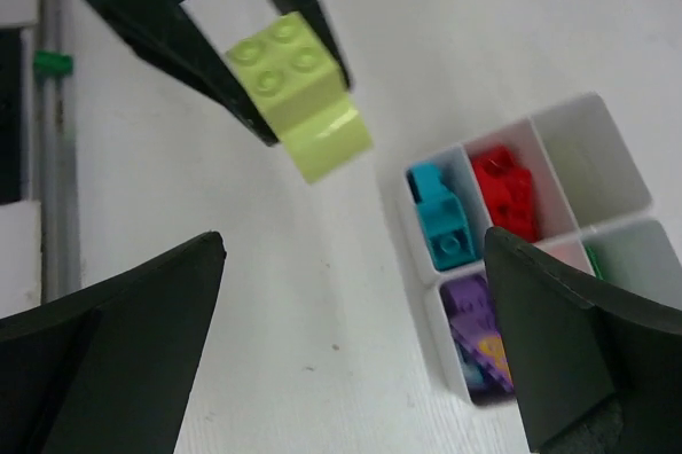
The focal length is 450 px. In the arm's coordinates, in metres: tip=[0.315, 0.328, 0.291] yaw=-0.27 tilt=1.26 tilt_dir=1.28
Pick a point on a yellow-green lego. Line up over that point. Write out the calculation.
Yellow-green lego: pixel (291, 78)
Spot straight below the gripper: (343, 320)
Gap right in the image ≈ -0.022 m
Gap up in the image ≈ 0.055 m
Image right, in the arm's axes = (cos(yaw), sin(yaw)) = (cos(-0.27), sin(-0.27)) = (0.964, -0.267)
Image up, in the arm's axes = (-sin(yaw), cos(yaw)) = (0.267, 0.964)
Move = gap right × image right + gap up × image up = -0.022 × (0.964, -0.267) + 0.055 × (0.267, 0.964) = (-0.007, 0.059) m
Goal = tip + move = (0.315, 0.328) + (-0.007, 0.059) = (0.308, 0.387) m
Length of the move = √((-0.007)² + 0.059²) = 0.059 m
Lined up already (within 0.02 m)? 0.059 ≥ 0.02, so no
